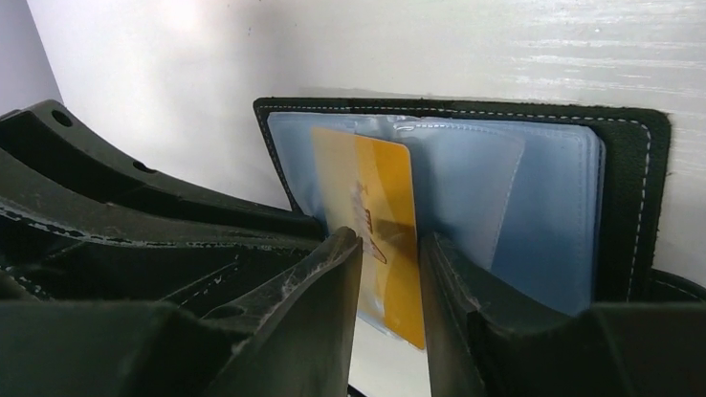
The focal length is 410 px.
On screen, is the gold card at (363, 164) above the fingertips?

yes

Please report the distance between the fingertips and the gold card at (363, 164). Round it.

3cm

